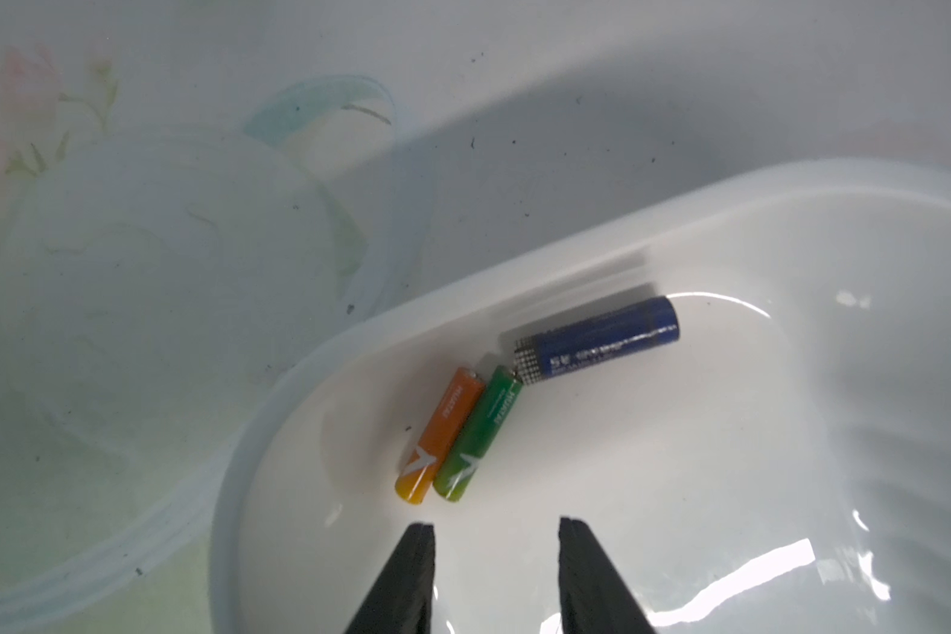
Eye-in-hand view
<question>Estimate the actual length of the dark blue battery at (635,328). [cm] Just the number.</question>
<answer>4.9</answer>
